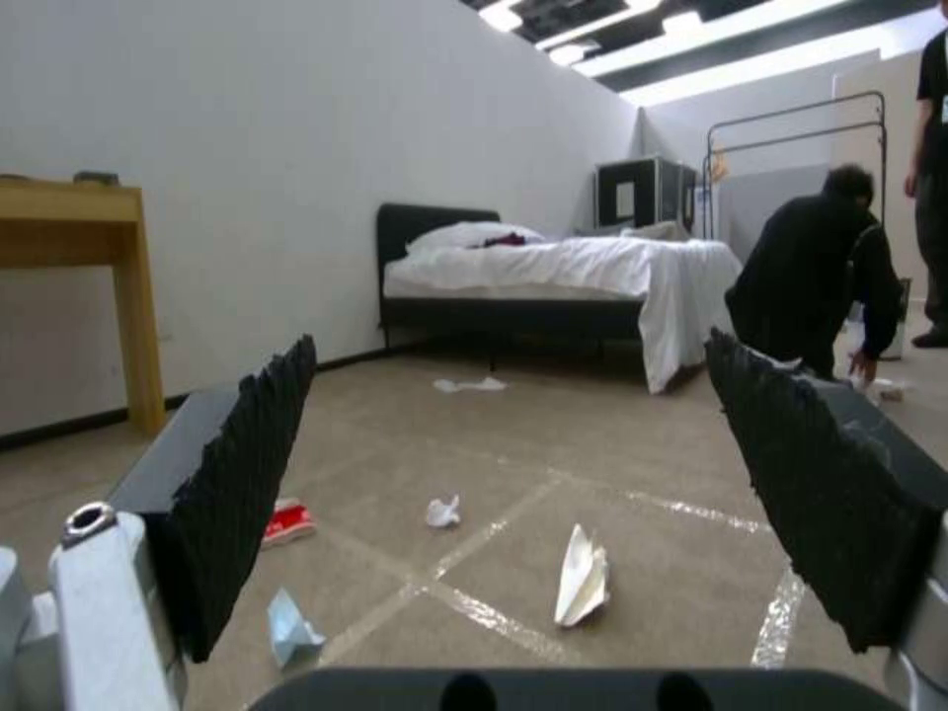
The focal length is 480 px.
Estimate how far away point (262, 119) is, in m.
2.782
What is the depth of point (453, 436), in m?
1.868
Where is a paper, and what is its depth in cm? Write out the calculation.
Position in the image: (582, 589)
Opposite edges: (560, 574), (607, 582)
Span in the image = sqrt((607 - 560)^2 + (582 - 574)^2) = 48 px
Physical span: about 9.3 cm
Depth = focal length * physical span / span in the image = 480 * 9.3 / 48 = 93.0 cm
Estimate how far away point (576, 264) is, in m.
2.493
